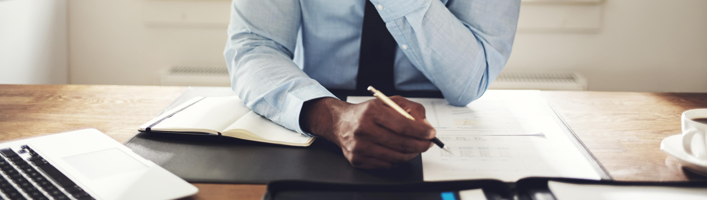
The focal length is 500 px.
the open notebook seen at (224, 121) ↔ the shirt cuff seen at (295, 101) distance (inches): 3
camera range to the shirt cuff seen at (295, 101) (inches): 23
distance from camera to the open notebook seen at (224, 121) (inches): 23
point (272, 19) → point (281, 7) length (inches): 1
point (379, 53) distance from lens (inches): 30
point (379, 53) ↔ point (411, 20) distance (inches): 5
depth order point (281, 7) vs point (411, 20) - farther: point (281, 7)
